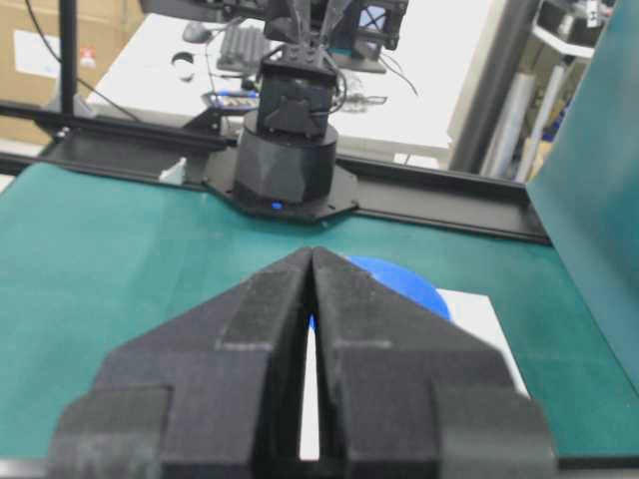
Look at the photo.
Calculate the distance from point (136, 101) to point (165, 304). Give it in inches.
22.2 inches
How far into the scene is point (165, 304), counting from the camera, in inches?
24.2 inches
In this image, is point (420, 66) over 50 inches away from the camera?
yes
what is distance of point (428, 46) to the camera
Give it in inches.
94.4 inches
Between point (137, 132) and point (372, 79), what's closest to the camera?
point (137, 132)
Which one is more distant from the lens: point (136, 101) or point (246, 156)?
point (136, 101)
